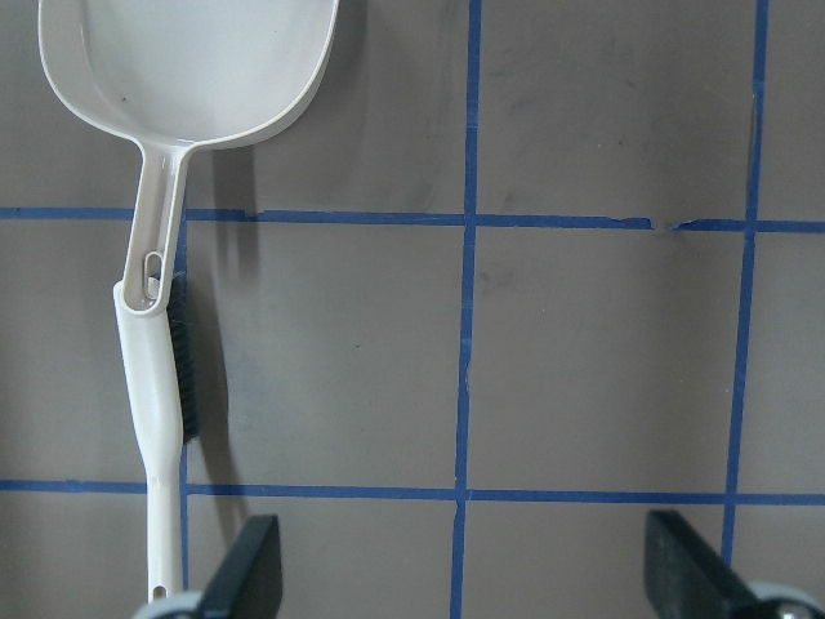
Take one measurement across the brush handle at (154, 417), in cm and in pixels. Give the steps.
Actual size ≈ 21.8 cm
Endpoints: (143, 315), (175, 593)
Apparent size = √((175 − 143)² + (593 − 315)²) = 280 px
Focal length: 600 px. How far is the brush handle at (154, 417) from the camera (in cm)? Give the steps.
Depth = focal length × actual size / apparent size = 600 × 21.8 / 280 = 46.7 cm
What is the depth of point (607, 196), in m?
0.50
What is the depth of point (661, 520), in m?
0.14
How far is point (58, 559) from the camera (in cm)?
52.6
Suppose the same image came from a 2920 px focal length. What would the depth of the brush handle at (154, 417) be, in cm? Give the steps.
Depth = focal length × actual size / apparent size = 2920 × 21.8 / 280 = 227.3 cm
